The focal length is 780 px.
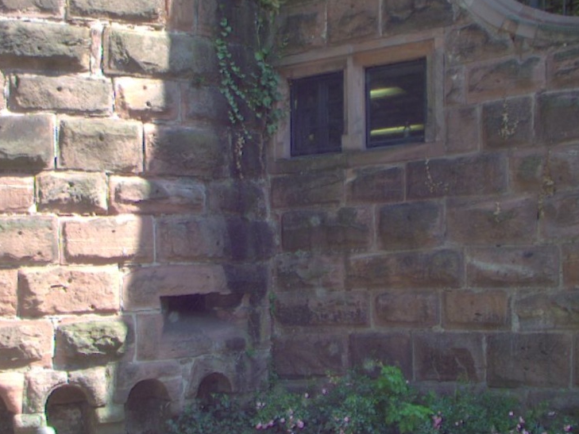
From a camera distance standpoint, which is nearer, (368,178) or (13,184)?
(13,184)

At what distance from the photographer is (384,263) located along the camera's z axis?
24.7 feet

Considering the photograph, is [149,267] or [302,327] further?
[302,327]

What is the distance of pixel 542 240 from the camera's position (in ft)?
22.7

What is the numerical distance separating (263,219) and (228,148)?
0.80m

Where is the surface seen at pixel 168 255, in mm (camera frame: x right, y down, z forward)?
(-1131, 352, 7247)

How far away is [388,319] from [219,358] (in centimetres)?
168

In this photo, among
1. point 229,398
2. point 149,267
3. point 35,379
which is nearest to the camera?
point 35,379

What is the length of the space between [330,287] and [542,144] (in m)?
2.33

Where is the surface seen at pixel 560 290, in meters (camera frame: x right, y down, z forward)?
(2.32, 0.62, 6.78)

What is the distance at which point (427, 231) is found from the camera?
23.9 feet

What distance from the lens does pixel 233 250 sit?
25.3 feet

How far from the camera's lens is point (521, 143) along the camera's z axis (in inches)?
276

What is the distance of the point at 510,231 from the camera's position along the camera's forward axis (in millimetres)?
7000

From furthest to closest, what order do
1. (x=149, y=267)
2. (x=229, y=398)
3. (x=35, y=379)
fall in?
1. (x=229, y=398)
2. (x=149, y=267)
3. (x=35, y=379)

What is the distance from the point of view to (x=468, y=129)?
728cm

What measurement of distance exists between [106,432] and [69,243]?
167 cm

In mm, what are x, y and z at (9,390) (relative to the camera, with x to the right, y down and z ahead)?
(-2433, 1441, 6538)

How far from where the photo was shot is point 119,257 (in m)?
7.00

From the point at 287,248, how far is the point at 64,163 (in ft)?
7.85

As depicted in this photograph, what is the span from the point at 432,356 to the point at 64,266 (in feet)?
11.3

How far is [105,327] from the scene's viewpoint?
684 cm

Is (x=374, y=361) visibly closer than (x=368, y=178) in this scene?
Yes
